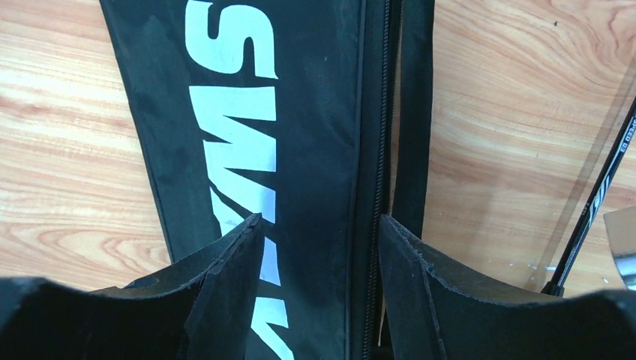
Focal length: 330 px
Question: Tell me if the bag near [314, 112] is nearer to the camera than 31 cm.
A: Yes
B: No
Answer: A

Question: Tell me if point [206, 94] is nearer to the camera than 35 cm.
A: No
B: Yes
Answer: B

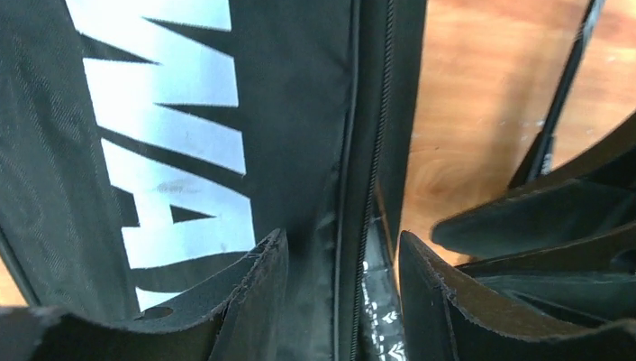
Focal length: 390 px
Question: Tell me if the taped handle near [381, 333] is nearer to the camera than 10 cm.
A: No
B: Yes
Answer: A

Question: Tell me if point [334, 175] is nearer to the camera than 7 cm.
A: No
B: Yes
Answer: A

